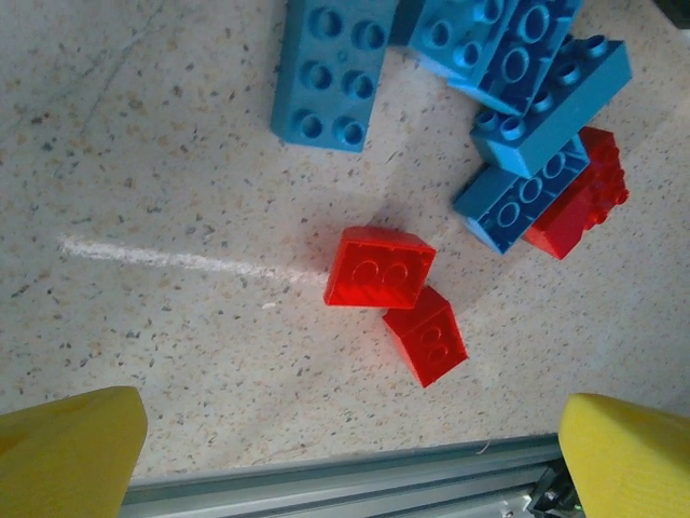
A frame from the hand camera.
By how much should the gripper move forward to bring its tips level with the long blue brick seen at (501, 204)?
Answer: 12 centimetres
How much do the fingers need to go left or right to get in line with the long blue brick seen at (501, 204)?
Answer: Right by 7 centimetres
